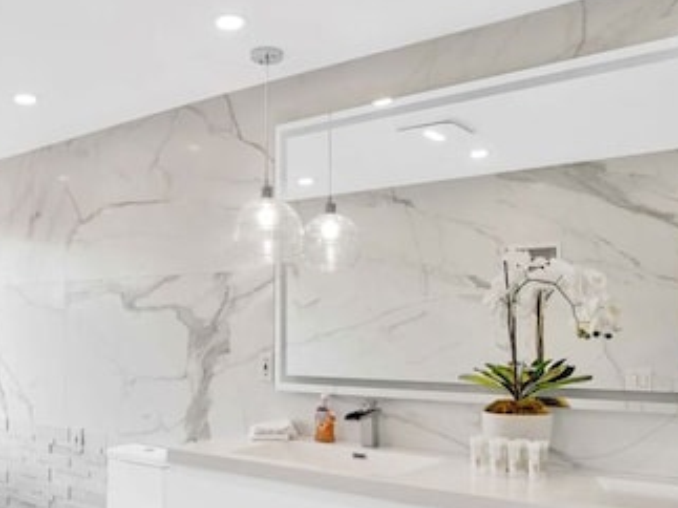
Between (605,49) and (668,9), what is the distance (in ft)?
0.69

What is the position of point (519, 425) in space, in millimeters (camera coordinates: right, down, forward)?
(594, 572, 2405)

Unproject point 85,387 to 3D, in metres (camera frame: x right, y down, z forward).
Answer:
(-1.50, 0.79, 4.02)

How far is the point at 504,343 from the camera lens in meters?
2.67

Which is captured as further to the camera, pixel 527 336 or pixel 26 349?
pixel 26 349

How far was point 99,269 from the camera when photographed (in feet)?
13.2

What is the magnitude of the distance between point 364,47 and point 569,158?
3.16 feet

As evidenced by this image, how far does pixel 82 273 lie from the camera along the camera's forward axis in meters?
4.10

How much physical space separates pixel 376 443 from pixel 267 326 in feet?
2.53

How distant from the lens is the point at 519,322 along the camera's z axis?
2.63 meters

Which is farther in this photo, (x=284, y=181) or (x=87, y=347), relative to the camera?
(x=87, y=347)

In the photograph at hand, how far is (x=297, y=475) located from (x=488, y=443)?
2.16 feet

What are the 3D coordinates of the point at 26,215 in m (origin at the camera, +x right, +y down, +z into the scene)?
(-2.05, -0.25, 4.48)

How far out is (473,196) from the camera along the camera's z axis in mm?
2779

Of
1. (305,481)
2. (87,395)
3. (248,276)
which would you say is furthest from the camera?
(87,395)

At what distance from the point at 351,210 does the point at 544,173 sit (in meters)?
0.83

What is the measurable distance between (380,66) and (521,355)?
133 centimetres

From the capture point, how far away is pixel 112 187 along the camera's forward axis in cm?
401

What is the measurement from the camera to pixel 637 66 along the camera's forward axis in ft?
8.19

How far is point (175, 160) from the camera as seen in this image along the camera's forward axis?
3.71m

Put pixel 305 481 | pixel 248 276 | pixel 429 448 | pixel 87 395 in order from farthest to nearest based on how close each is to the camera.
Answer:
pixel 87 395
pixel 248 276
pixel 429 448
pixel 305 481

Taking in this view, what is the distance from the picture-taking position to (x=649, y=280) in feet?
7.96
